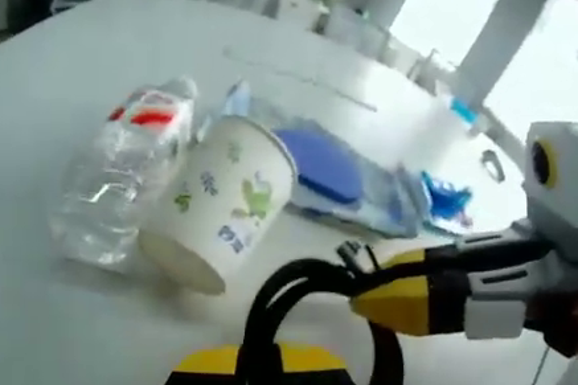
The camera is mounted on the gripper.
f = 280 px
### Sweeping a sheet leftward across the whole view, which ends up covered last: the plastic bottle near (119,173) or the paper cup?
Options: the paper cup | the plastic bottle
the plastic bottle

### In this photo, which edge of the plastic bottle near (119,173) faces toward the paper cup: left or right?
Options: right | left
right

